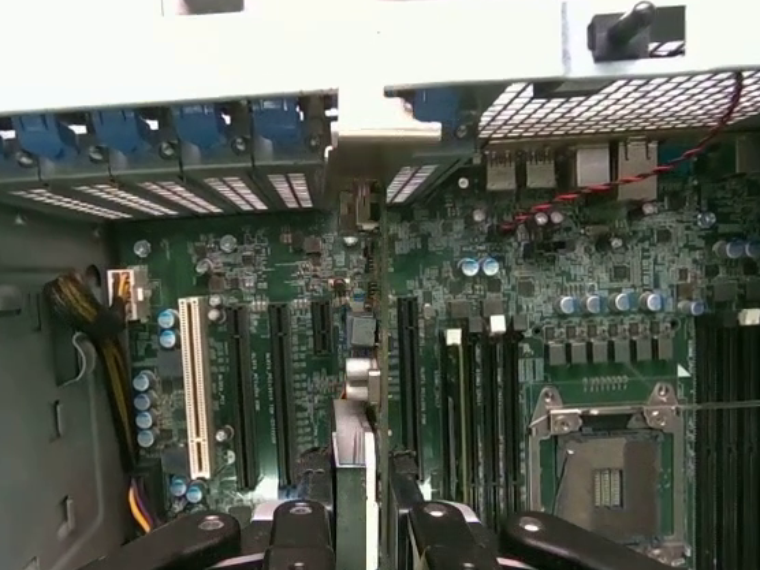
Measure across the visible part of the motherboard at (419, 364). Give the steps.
Physical span ~ 30.1 cm
Edges: (131, 364), (752, 364)
Span in the image = 752 - 131 = 621 px
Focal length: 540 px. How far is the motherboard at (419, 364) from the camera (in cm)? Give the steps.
Depth = focal length * physical span / span in the image = 540 * 30.1 / 621 = 26.2 cm
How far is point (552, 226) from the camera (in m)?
0.254
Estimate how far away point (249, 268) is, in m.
0.260
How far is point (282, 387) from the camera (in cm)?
26.2
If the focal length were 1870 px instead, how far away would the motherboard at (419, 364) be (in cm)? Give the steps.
Depth = focal length * physical span / span in the image = 1870 * 30.1 / 621 = 90.6 cm
